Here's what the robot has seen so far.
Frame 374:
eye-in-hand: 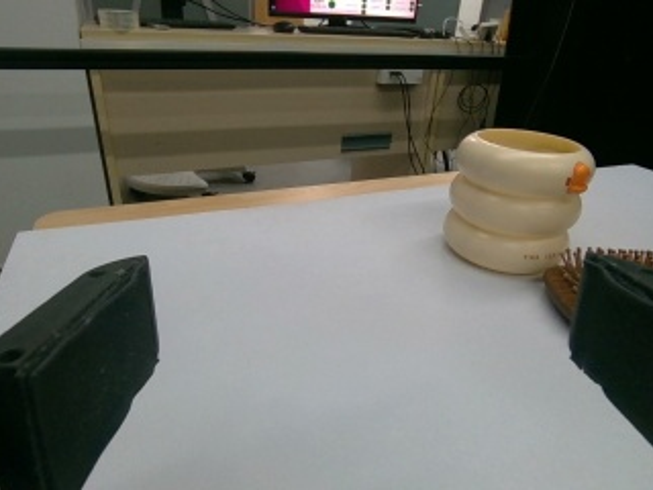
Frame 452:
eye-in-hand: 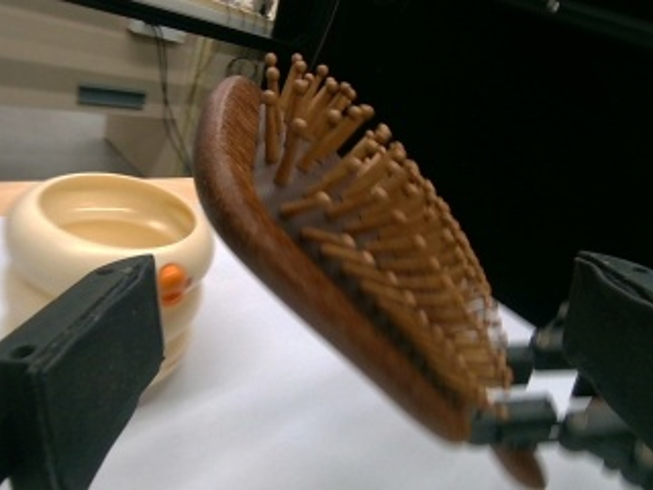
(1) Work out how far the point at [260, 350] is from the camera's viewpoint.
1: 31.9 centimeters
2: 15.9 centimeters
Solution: 1: 31.9 centimeters
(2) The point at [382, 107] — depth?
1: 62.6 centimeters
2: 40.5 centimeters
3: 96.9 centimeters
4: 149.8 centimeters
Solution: 4: 149.8 centimeters
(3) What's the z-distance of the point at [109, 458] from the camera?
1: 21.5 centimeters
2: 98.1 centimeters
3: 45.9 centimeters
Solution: 1: 21.5 centimeters
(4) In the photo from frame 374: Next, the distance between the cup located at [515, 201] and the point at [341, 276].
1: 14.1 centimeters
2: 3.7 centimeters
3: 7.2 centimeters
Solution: 1: 14.1 centimeters
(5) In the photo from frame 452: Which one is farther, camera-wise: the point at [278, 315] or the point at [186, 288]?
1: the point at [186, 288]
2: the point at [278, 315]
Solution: 2: the point at [278, 315]
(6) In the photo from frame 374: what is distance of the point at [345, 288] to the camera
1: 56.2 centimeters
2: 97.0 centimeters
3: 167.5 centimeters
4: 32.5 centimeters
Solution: 4: 32.5 centimeters
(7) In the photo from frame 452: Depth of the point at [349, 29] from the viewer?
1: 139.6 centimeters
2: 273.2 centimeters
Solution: 1: 139.6 centimeters
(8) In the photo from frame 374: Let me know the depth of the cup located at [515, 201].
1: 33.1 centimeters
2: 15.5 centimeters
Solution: 1: 33.1 centimeters
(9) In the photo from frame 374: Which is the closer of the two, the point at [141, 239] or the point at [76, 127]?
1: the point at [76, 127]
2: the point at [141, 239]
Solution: 2: the point at [141, 239]
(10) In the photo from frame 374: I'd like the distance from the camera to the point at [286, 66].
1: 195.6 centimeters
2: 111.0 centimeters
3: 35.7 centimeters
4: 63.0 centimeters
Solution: 2: 111.0 centimeters
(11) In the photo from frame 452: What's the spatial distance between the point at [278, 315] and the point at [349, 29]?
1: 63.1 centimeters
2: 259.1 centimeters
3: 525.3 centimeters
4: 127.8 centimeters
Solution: 4: 127.8 centimeters
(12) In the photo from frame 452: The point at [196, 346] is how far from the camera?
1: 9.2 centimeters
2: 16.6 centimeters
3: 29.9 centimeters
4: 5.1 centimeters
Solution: 3: 29.9 centimeters
